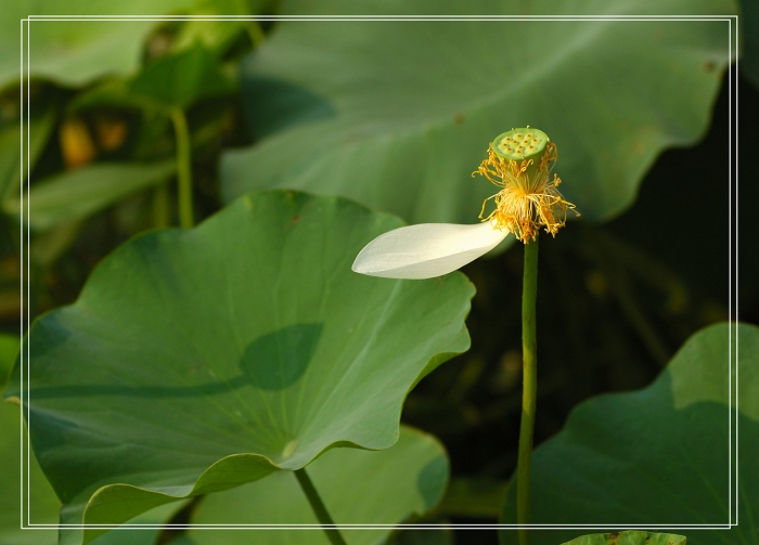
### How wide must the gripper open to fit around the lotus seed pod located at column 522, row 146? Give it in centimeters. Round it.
3 cm

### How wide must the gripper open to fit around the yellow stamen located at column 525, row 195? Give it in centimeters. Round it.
6 cm

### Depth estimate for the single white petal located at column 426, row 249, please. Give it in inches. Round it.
26 in

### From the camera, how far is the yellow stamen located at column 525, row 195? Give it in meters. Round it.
0.66 m

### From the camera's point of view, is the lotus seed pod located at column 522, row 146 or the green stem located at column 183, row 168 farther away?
the green stem

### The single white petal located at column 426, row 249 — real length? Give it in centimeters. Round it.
9 cm

